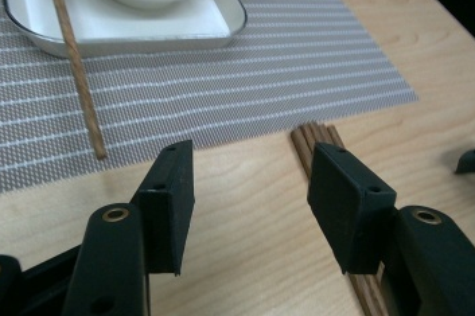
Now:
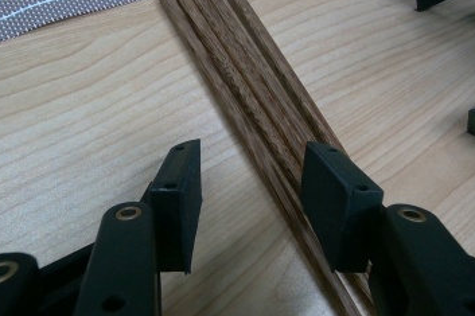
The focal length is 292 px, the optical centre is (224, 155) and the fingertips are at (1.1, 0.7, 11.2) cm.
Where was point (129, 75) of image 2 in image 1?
[266, 199]
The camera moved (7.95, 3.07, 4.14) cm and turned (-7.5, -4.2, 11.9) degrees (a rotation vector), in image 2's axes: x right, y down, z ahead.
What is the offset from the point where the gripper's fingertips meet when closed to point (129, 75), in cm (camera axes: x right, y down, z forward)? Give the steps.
Same point in image 1: (266, 199)
Lens distortion: small
Without the rotation = (266, 199) rotated by (7.5, 4.2, -11.9) degrees = (292, 149)
Shift in x = 292 - 129 = 163 px
Pixels from centre = 292 - 224 = 68 px
Depth = (focal length · move right - pixels from centre · move ahead) / shift = (292 · 7.95 - 68 · 4.14) / 163 = (2321.4 - 281.52) / 163 = 2039.88 / 163 = 12.5 cm
Right of the camera = (x - centre x) · depth / focal length = (129 - 224) · 12.5 / 292 = -4.1 cm
Down from the camera = (y - centre y) · depth / focal length = (75 - 155) · 12.5 / 292 = -3.4 cm
Offset = (right, down, depth) - fingertips = (-4.1, -3.4, 12.5) - (1.1, 0.7, 11.2) = (-5.2, -4.1, 1.3) cm
Is that point where the fingertips would close? no
